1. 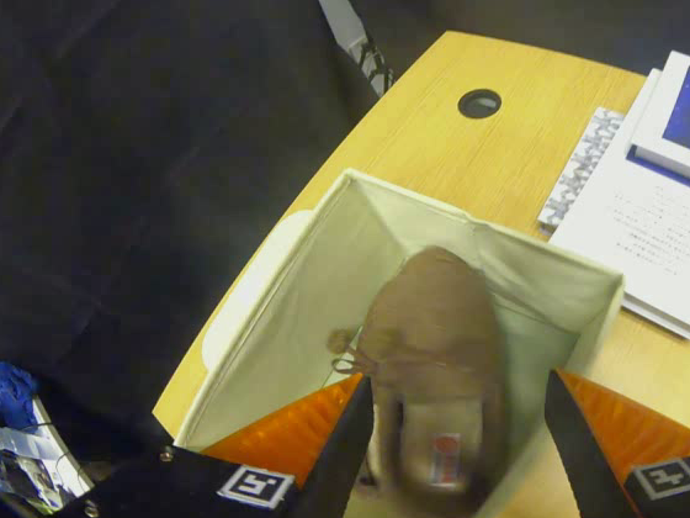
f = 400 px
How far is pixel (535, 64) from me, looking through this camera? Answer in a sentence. The camera is 45.9 cm from pixel (535, 64).
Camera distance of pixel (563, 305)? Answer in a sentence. The camera is 24.9 cm from pixel (563, 305).
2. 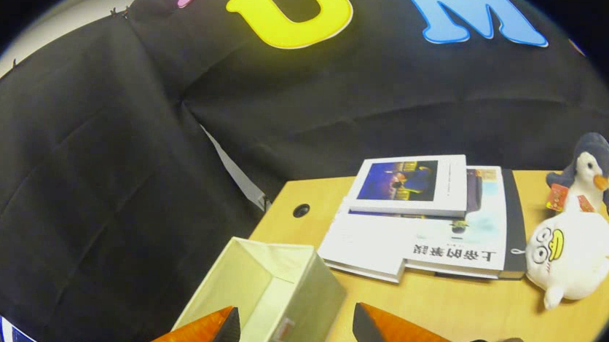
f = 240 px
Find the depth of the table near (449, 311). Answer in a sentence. The table near (449, 311) sits about 25.8 cm away.
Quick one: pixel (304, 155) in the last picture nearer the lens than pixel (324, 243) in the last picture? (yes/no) No
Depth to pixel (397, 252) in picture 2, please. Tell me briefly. Approximately 33.3 cm.
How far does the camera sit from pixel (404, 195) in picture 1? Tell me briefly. 24.0 cm or so.
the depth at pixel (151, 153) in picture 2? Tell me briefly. About 78.7 cm.
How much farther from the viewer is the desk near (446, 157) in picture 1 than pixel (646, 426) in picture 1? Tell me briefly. Approximately 37.0 cm.
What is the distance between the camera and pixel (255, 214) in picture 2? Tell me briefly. About 111.4 cm from the camera.
